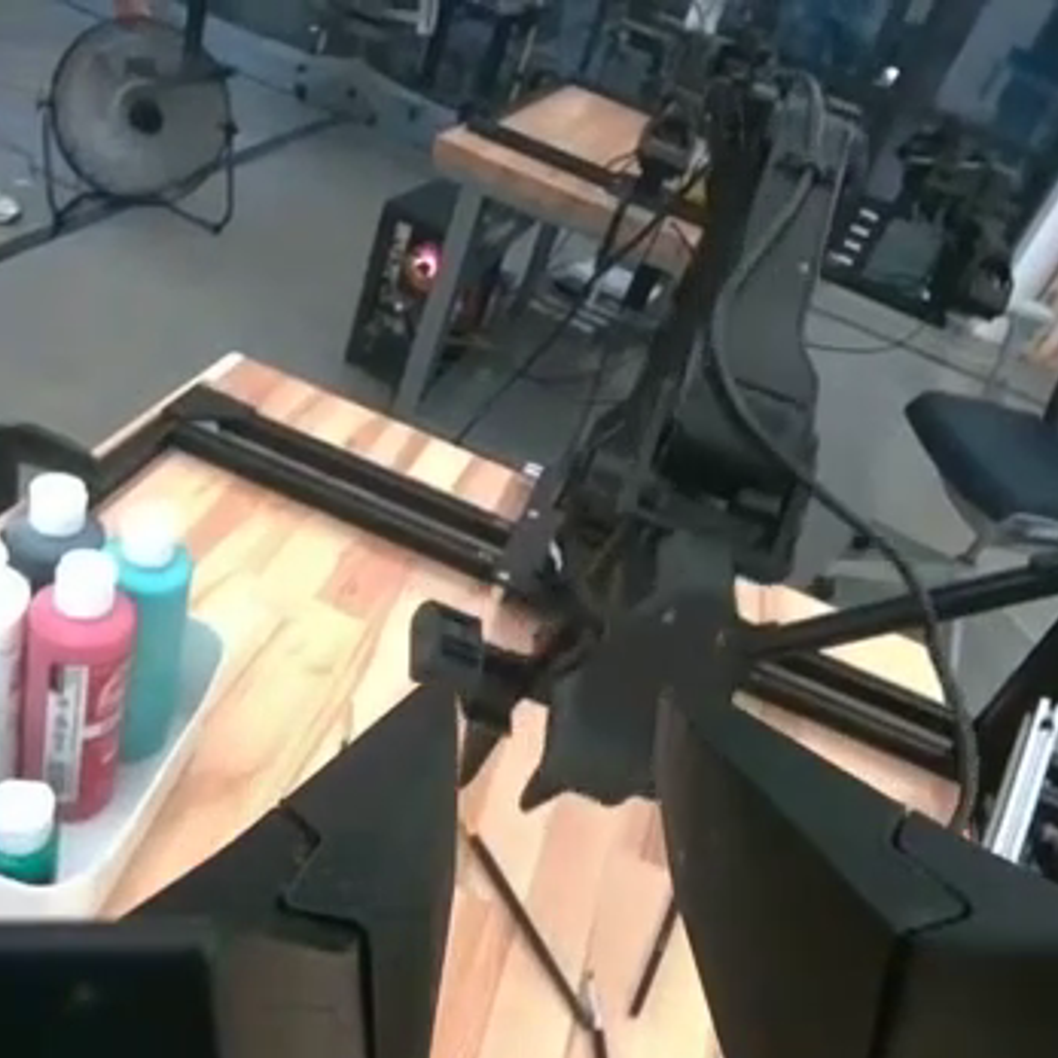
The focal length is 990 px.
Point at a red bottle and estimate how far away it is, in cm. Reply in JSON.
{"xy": [83, 614], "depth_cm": 46.9}
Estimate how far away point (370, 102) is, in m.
4.550
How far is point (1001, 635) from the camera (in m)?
2.470
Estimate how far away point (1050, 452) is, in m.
2.434
